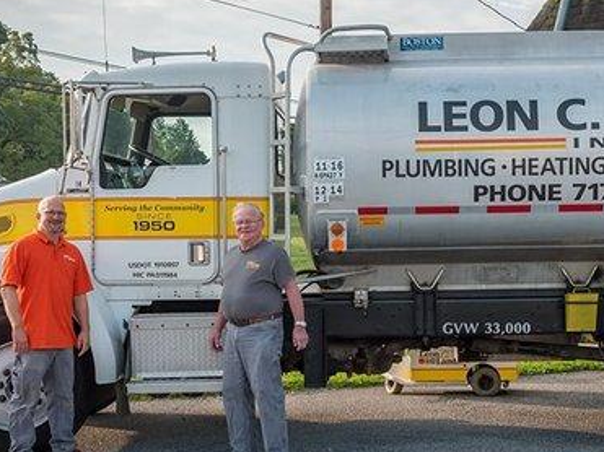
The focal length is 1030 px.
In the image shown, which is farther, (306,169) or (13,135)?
(13,135)

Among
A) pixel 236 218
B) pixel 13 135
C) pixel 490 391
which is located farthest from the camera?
pixel 13 135

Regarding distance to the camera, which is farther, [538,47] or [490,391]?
[490,391]

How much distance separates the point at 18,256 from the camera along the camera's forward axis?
6838 mm

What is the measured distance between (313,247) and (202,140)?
1165mm

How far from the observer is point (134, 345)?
7401mm

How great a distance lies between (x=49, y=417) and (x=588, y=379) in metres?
5.62

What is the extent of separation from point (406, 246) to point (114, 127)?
231 cm

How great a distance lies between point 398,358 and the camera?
7963 mm

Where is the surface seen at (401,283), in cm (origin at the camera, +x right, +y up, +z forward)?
(73, -43, 759)

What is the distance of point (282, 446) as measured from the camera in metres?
6.81

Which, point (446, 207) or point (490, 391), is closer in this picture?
point (446, 207)

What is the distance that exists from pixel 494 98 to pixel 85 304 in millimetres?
3182

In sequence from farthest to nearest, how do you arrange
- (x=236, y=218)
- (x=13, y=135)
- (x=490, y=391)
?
(x=13, y=135) → (x=490, y=391) → (x=236, y=218)

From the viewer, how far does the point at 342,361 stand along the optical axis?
777 centimetres

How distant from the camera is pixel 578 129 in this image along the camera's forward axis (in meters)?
7.22

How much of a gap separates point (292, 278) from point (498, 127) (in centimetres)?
183

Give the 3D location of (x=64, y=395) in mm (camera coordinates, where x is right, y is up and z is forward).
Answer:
(-1596, -1144, 7027)

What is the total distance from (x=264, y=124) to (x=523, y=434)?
9.98 ft

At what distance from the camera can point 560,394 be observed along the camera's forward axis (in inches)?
373

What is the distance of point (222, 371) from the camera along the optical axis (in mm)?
7289

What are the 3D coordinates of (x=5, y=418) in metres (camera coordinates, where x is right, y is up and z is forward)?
(-2.05, -1.34, 7.27)

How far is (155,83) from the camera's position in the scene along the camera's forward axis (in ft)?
25.1
